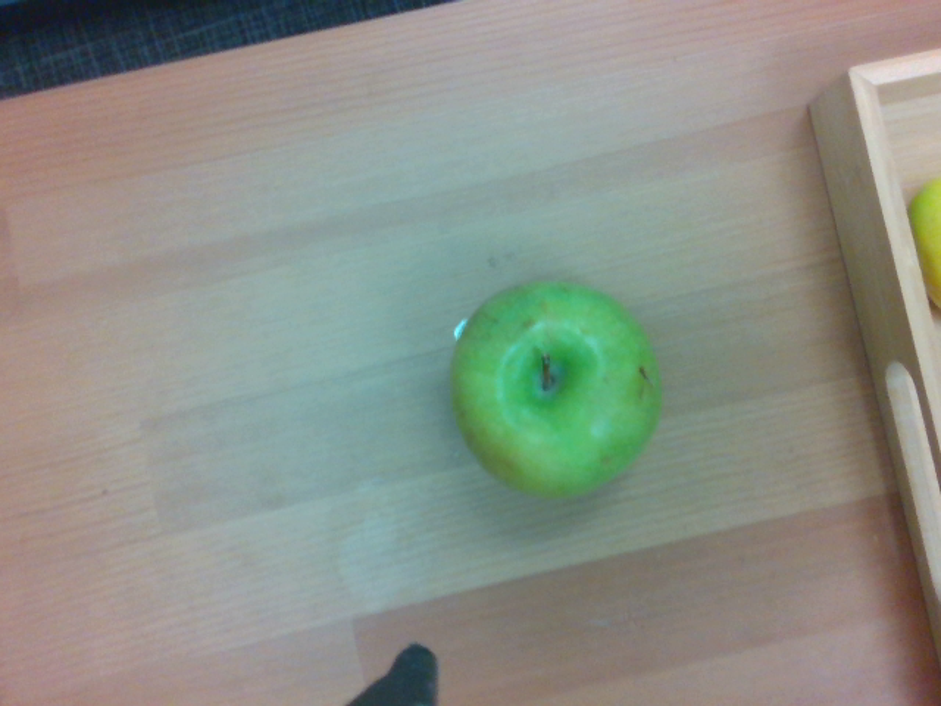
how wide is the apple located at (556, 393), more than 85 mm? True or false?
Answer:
False
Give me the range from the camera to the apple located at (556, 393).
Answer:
Approx. 10.6 in
